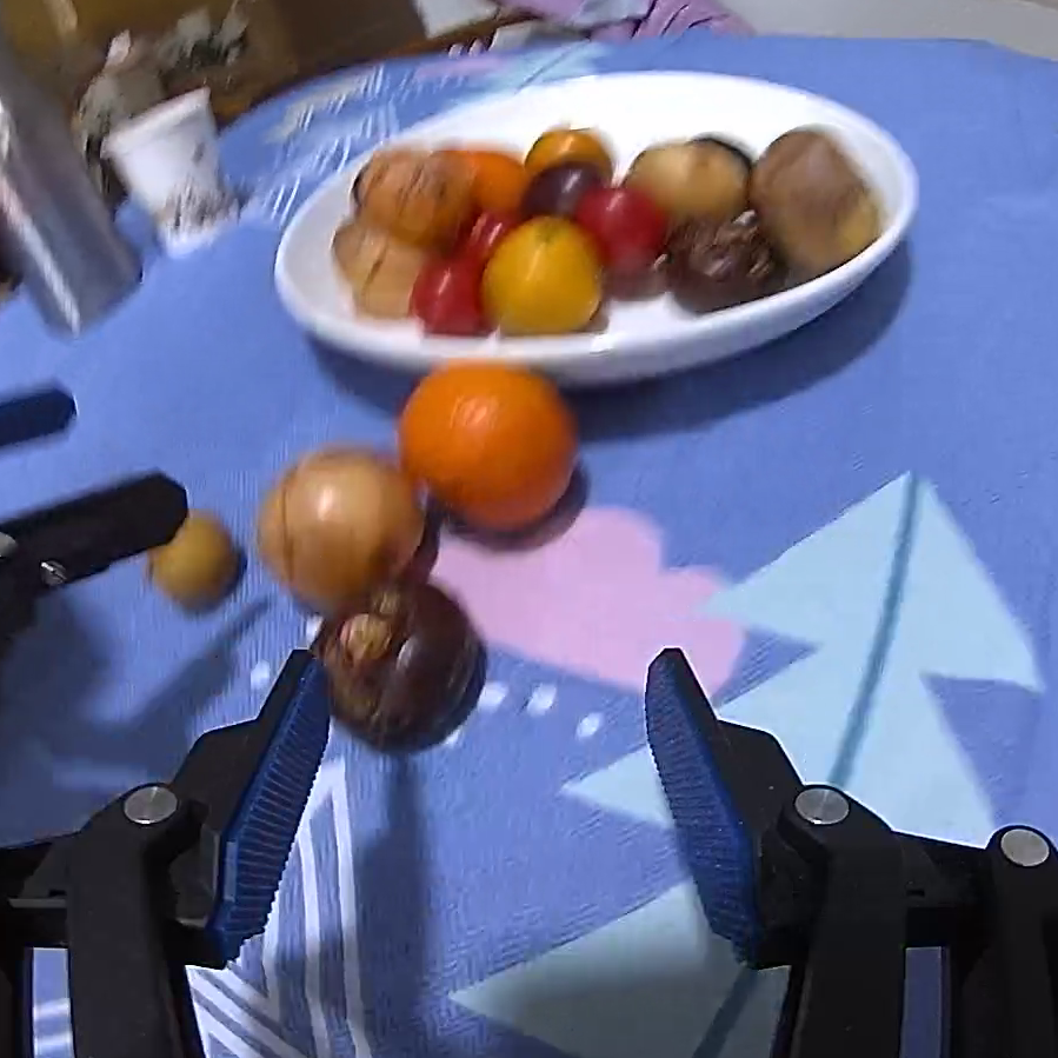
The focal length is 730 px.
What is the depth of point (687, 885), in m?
0.124
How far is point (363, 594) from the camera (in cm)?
17.0
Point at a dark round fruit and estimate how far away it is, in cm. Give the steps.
Pixel: (404, 654)
Opposite edges: (358, 603), (446, 733)
Apparent size = sqrt((446 - 358)^2 + (733 - 603)^2) = 157 px
True size ≈ 3.6 cm
Depth = focal length * true size / apparent size = 730 * 3.6 / 157 = 16.7 cm
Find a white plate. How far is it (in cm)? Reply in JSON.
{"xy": [639, 112], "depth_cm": 33.7}
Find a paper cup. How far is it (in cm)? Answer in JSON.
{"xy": [162, 154], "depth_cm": 35.9}
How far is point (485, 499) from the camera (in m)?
0.174
